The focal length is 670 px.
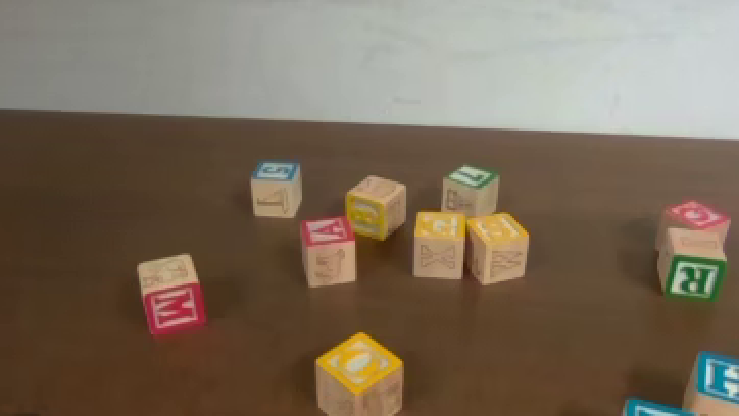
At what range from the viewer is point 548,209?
493 millimetres

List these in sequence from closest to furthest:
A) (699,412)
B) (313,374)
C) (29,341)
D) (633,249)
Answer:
(699,412) < (313,374) < (29,341) < (633,249)

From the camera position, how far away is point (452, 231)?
40.9 cm

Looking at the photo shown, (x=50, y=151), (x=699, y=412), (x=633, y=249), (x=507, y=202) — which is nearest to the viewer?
(x=699, y=412)

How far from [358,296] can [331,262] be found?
2.7cm

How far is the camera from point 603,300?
398 mm

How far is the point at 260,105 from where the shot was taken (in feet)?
2.123

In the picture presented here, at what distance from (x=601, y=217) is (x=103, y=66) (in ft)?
1.575

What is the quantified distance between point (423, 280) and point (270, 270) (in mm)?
99

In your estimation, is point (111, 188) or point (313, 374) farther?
point (111, 188)

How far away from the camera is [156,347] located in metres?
0.368

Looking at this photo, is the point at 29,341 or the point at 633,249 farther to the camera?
the point at 633,249

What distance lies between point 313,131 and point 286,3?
0.117m

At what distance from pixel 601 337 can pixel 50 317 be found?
1.046 ft

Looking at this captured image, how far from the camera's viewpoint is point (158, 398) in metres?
0.334

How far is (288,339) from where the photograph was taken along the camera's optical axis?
1.217 feet

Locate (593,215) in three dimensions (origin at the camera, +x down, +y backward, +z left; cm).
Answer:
(0.5, -48.6, -16.6)

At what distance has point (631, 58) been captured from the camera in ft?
1.891

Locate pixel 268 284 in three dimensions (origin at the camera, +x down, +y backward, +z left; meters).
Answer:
(0.048, -0.418, 0.063)

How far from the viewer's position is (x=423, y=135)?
0.614m

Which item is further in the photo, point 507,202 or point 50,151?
point 50,151

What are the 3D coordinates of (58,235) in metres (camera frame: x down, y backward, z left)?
(0.019, -0.470, 0.218)

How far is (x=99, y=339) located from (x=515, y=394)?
9.04 inches
